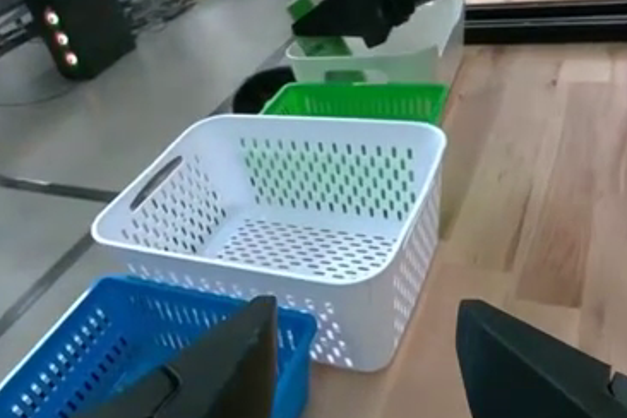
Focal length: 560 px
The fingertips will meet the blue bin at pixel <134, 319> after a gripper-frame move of 13.2cm left, 11.7cm down and 22.0cm forward.
